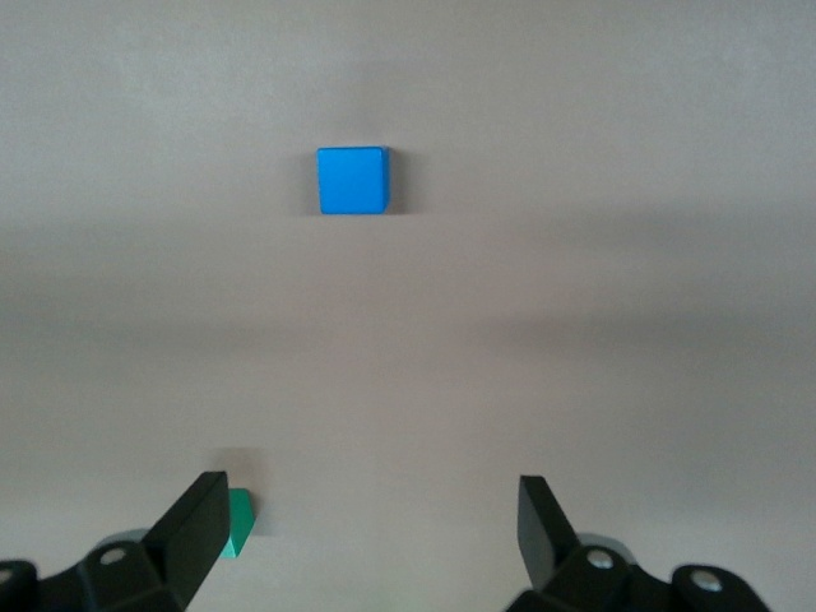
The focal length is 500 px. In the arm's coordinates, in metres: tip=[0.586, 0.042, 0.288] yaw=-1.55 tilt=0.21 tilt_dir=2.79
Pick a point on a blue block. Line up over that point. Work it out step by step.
Blue block: at (352, 172)
Where the gripper would land: (420, 275)
Offset right in the picture ≈ -0.047 m
Offset up in the picture ≈ 0.091 m
Picture right, in the arm's axes = (cos(yaw), sin(yaw)) = (cos(-1.55), sin(-1.55)) = (0.021, -1.000)
Picture up, in the arm's axes = (-sin(yaw), cos(yaw)) = (1.000, 0.021)
Move = offset right × picture right + offset up × picture up = -0.047 × (0.021, -1.000) + 0.091 × (1.000, 0.021) = (0.090, 0.049) m
Target = tip + move = (0.586, 0.042) + (0.090, 0.049) = (0.676, 0.091) m
Distance to move = √(0.090² + 0.049²) = 0.102 m
Lined up before moving (within 0.02 m)? 0.102 ≥ 0.02, so no
